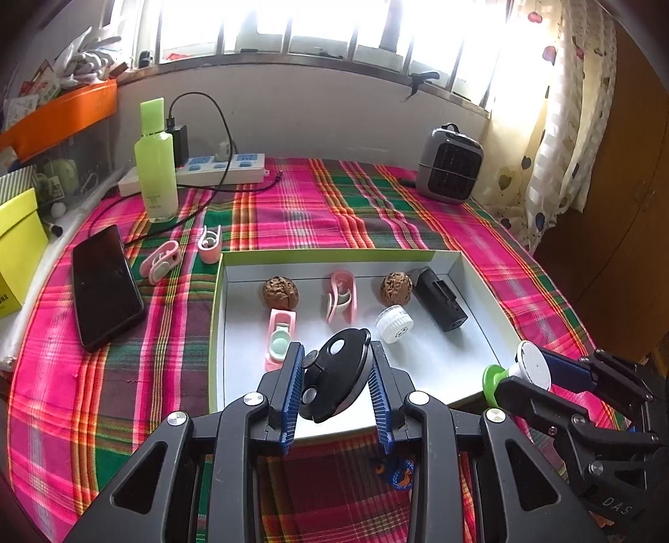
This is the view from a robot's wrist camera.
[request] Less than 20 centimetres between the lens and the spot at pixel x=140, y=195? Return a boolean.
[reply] False
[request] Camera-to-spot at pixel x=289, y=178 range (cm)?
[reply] 39.2 centimetres.
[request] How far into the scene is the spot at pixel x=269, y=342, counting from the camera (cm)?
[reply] 16.2 centimetres.
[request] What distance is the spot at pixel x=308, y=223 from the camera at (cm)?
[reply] 29.8 centimetres.
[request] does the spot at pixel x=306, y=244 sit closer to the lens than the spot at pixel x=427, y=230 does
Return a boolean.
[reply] True
